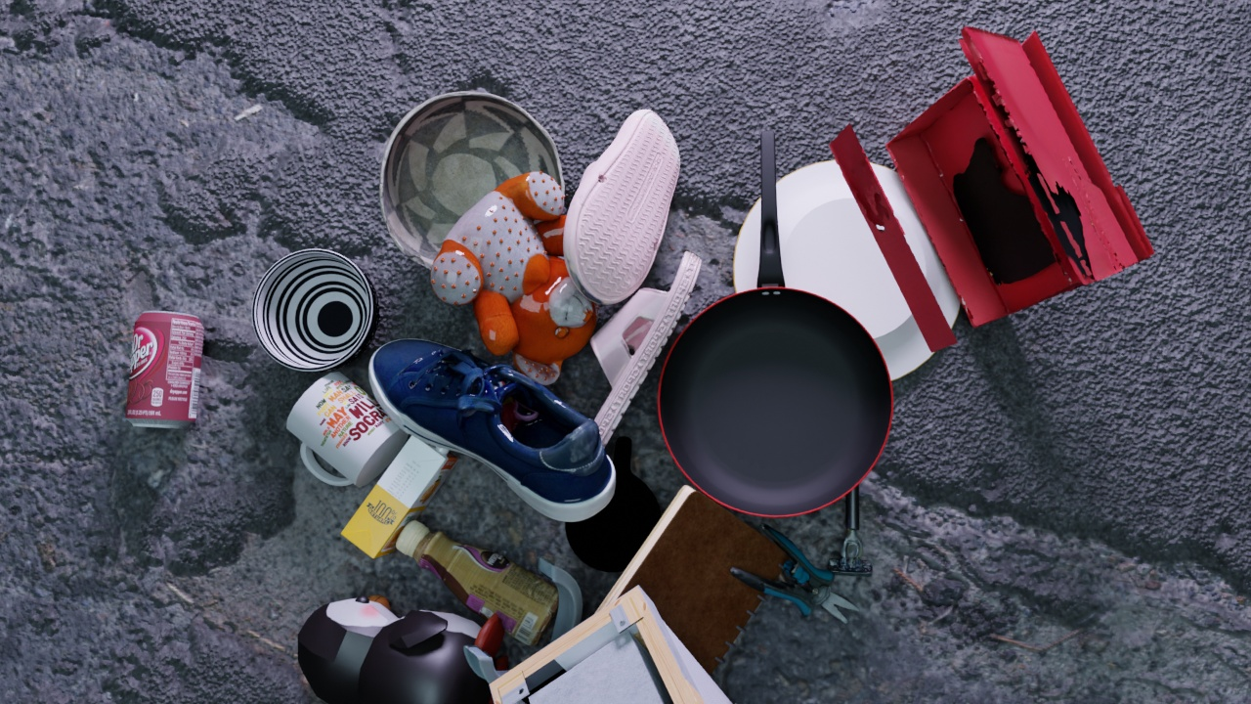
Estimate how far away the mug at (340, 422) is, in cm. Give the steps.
Opposite edges: (301, 395), (381, 474)
Physical span parallel to the image plane ≈ 11.1 cm
Apparent span = √((381 - 301)² + (474 - 395)²) = 112 px
Focal length ≈ 900 px
Depth = focal length × physical span / apparent span = 900 × 11.1 / 112 = 89.2 cm
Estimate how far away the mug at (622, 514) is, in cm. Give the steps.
Opposite edges: (632, 443), (570, 548)
Physical span parallel to the image plane ≈ 11.4 cm
Apparent span = √((632 - 570)² + (548 - 443)²) = 122 px
Depth = focal length × physical span / apparent span = 900 × 11.4 / 122 = 84.1 cm
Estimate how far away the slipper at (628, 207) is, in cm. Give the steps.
Opposite edges: (654, 111), (588, 298)
Physical span parallel to the image plane ≈ 18.9 cm
Apparent span = √((654 - 588)² + (298 - 111)²) = 198 px
Depth = focal length × physical span / apparent span = 900 × 18.9 / 198 = 85.9 cm
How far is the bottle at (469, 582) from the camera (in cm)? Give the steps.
Opposite edges: (401, 530), (550, 623)
Physical span parallel to the image plane ≈ 16.8 cm
Apparent span = √((550 - 401)² + (623 - 530)²) = 176 px
Depth = focal length × physical span / apparent span = 900 × 16.8 / 176 = 85.9 cm
